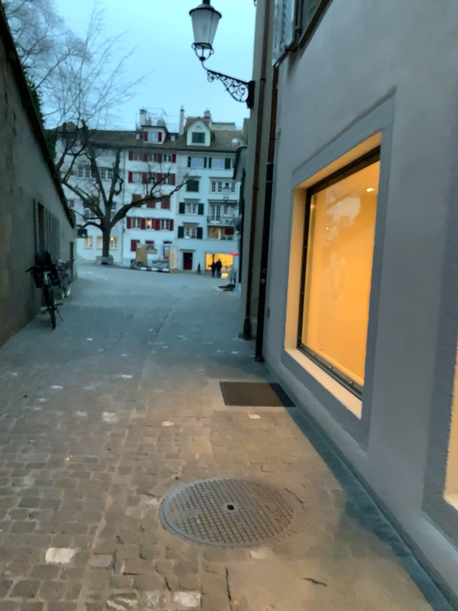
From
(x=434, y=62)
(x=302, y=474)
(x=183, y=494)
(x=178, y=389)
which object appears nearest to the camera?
(x=434, y=62)

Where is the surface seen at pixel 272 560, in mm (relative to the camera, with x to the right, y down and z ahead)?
(188, 1122, 2195)

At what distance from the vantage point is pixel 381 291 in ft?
8.94

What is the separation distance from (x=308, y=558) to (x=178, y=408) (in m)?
2.24

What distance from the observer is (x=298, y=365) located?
15.1 ft

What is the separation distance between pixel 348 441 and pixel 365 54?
238 centimetres

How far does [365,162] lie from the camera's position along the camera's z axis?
3.44 metres

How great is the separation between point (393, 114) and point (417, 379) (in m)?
1.36

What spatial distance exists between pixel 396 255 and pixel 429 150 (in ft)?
1.74

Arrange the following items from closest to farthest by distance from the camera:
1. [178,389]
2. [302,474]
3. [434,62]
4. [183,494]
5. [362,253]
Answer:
[434,62]
[183,494]
[302,474]
[362,253]
[178,389]

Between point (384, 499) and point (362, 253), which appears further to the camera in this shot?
point (362, 253)

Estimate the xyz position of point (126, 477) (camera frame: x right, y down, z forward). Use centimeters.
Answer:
(-58, 102, 294)

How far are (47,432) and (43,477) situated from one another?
708 millimetres

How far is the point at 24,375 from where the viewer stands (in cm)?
480

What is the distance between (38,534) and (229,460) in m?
1.27

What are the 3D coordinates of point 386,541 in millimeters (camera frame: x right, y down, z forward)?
(727, 1115, 2354)

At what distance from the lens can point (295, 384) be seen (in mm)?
4574

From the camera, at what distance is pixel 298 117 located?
4980mm

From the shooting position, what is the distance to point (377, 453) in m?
2.70

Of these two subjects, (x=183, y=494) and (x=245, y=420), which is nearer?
(x=183, y=494)

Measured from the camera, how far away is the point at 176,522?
8.12 feet

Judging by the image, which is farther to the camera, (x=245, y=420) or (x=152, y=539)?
(x=245, y=420)

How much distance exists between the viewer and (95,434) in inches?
141
